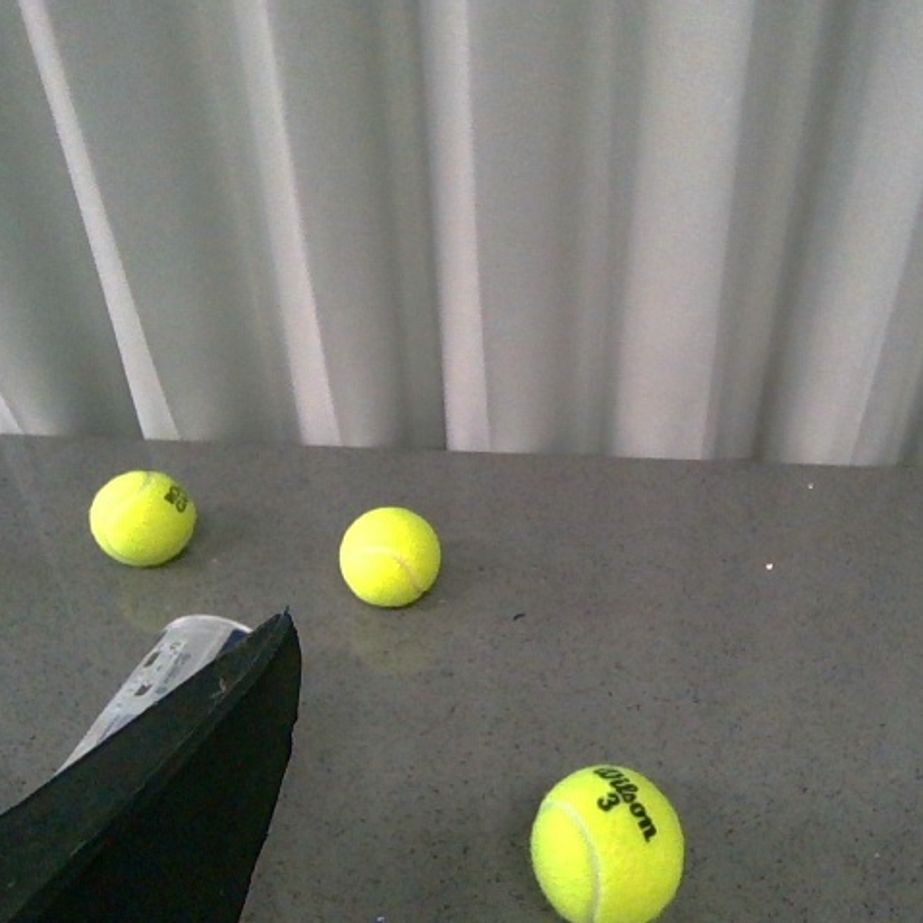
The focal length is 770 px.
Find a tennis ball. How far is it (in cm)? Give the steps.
Pixel: (609, 842)
Edge pixels: (530, 843), (684, 843)
Size in pixels = 684 − 530 = 154 px
True size ≈ 6.8 cm
Depth = focal length × true size ÷ size in pixels = 770 × 6.8 ÷ 154 = 34.0 cm
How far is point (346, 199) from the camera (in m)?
0.61
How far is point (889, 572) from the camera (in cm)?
57.7
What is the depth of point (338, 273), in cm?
63.8
